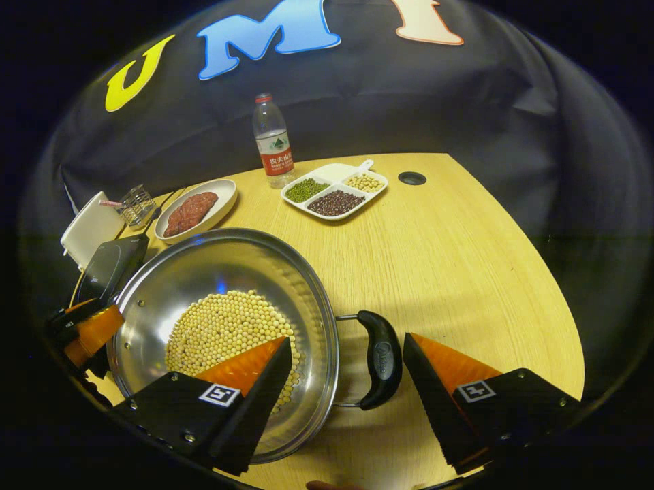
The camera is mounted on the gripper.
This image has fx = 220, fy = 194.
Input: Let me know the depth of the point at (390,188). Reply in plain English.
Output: Measured from the camera, the point at (390,188) is 35.4 centimeters away.
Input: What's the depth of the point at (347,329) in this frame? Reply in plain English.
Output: The distance between the lens and the point at (347,329) is 19.0 centimeters.
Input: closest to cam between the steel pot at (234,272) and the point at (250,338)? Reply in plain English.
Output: Looking at the steel pot at (234,272) and the point at (250,338), what sits nearer the lens is the point at (250,338).
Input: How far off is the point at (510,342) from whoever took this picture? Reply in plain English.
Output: The point at (510,342) has a depth from the camera of 13.1 centimeters.
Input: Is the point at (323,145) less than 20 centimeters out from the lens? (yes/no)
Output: No
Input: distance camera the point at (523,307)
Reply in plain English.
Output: The point at (523,307) is at a depth of 15.1 centimeters.
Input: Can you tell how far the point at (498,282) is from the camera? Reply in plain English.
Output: Relative to the camera, the point at (498,282) sits at a depth of 18.3 centimeters.
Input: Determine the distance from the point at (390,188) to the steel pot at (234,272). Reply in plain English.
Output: The vector from the point at (390,188) to the steel pot at (234,272) has a length of 28.7 centimeters.
